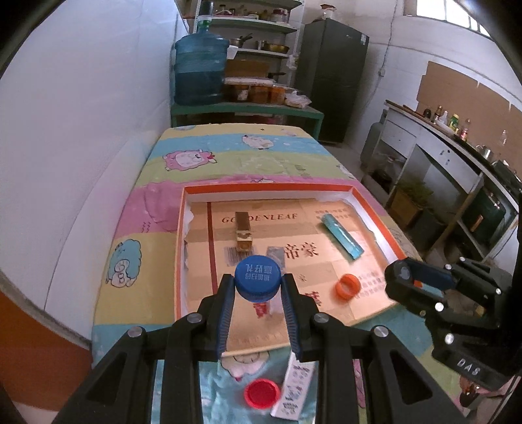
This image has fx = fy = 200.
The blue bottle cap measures 3 cm across.
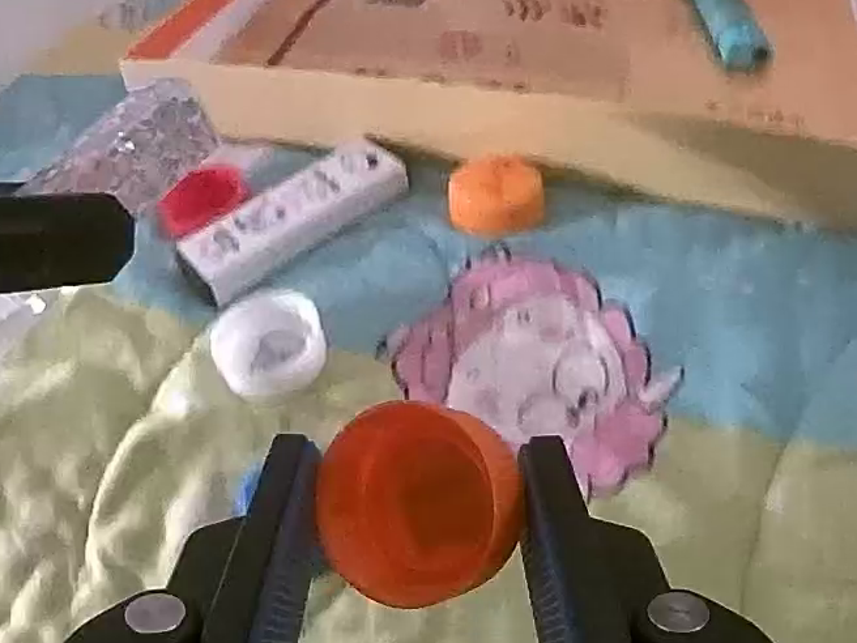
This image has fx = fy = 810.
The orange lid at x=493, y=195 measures 3 cm across.
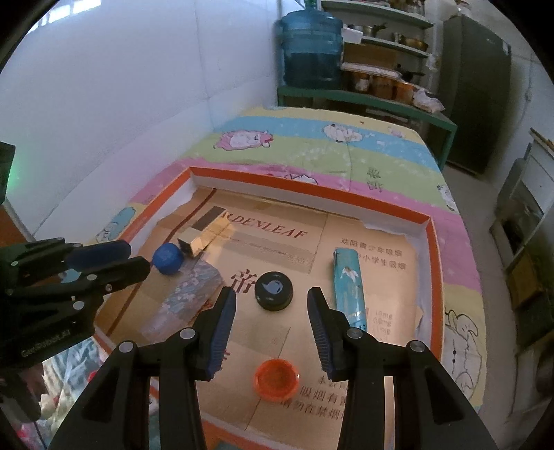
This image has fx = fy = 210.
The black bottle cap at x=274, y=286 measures 3 cm across.
